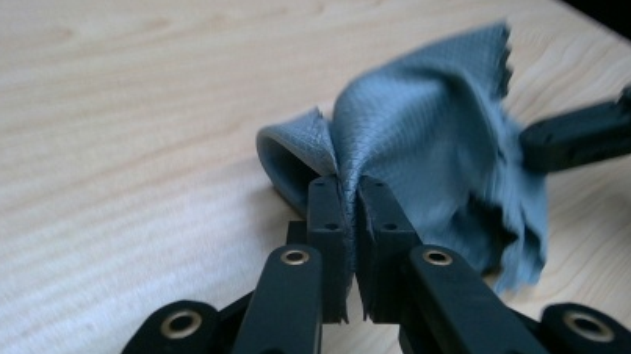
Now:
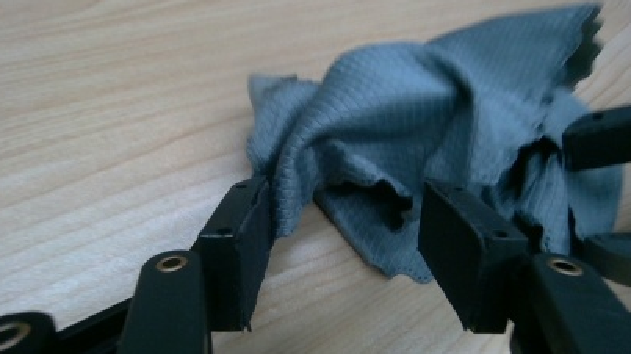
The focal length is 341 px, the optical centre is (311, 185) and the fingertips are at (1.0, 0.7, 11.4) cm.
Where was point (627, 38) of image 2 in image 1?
[538, 69]
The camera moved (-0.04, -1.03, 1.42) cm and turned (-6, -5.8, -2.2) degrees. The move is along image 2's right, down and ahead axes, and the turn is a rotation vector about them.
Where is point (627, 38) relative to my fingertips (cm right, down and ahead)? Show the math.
Match in image 1: (538, 69)
Lens distortion: small
With the camera's turn undone = (538, 69) rotated by (6, 5.8, 2.2) degrees = (609, 27)
Shift in x = 609 - 627 = -18 px
Pixels from centre = 609 - 311 = 298 px
Depth = (focal length × move right - pixels from centre × move ahead) / shift = (341 × (-0.04) - 298 × 1.42) / (-18) = (-13.64 - 423.16) / (-18) = -436.8 / (-18) = 24.3 cm
Right of the camera = (x - centre x) × depth / focal length = (627 - 311) × 24.3 / 341 = 22.5 cm
Down from the camera = (y - centre y) × depth / focal length = (38 - 185) × 24.3 / 341 = -10.5 cm
Offset = (right, down, depth) - fingertips = (22.5, -10.5, 24.3) - (1.0, 0.7, 11.4) = (21.5, -11.2, 12.9) cm
Would the fingertips close on that exact spot? no
